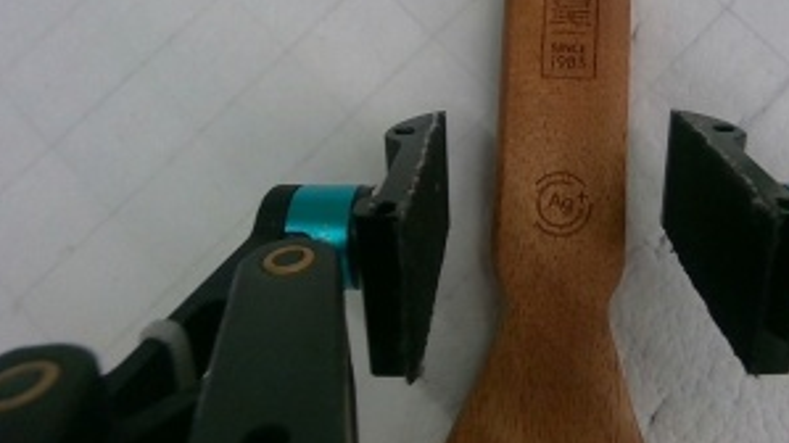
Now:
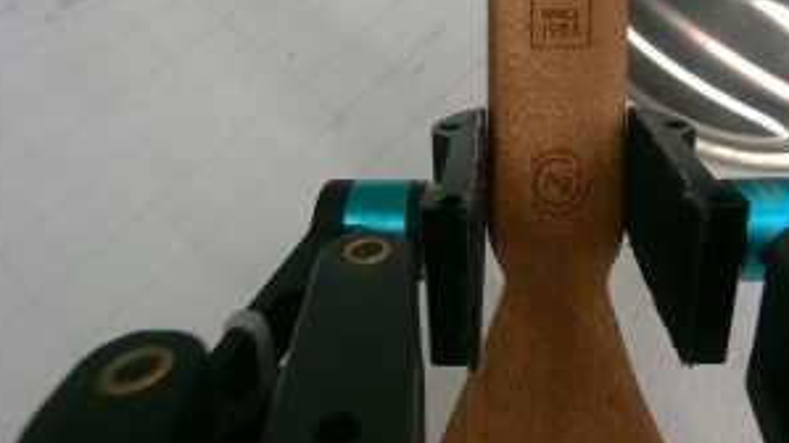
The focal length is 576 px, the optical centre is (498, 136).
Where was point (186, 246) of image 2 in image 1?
[152, 166]
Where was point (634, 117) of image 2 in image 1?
on the gripper
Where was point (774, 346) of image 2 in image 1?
on the gripper
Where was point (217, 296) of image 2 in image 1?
[200, 243]
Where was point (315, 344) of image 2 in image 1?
on the gripper
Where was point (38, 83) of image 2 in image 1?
out of view
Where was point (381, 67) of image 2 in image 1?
out of view
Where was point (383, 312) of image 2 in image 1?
on the gripper
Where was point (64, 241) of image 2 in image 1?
out of view
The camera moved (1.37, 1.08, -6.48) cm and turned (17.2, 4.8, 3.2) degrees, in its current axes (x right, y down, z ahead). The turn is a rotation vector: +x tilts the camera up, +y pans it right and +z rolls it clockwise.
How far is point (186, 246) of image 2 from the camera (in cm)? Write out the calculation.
Same point in image 1: (152, 166)
Lens distortion: small
With the camera's turn undone = (152, 166) rotated by (-17.2, -4.8, -3.2) degrees = (62, 379)
Parallax in y = 379 − 246 = 133 px
Pixels from centre = 379 − 136 = 243 px
Depth = (focal length × move down − pixels from centre × move ahead) ÷ parallax = (576 × 1.08 − 243 × (-6.48)) ÷ 133 = (622.08 − (-1574.64)) ÷ 133 = 2196.72 ÷ 133 = 16.5 cm
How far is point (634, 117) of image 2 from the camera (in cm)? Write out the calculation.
Same point in image 1: it moves with the camera, so can't triangulate
Estimated depth ≈ 9.2 cm
